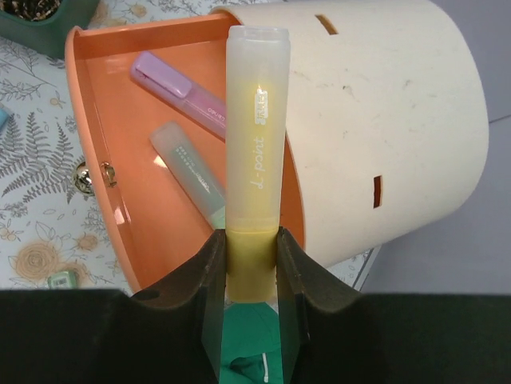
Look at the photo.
A vertical line starts at the photo's centre and slides sideways. To reach a side edge without ever crossing the white round organizer at (387, 119), which way should it slide, left or right?
left

Suppose the white round organizer at (387, 119) gets nudged to the left in the picture; would it end up more centred?
yes

